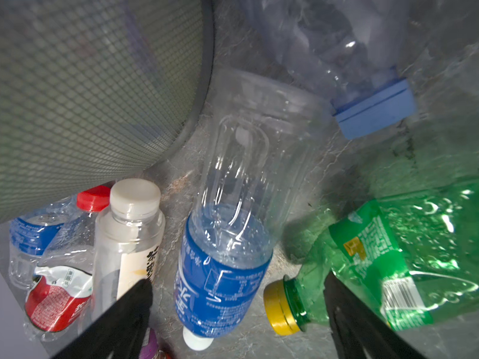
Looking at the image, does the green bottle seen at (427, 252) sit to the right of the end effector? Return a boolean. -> True
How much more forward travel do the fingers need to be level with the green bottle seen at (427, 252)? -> 1.2 centimetres ahead.
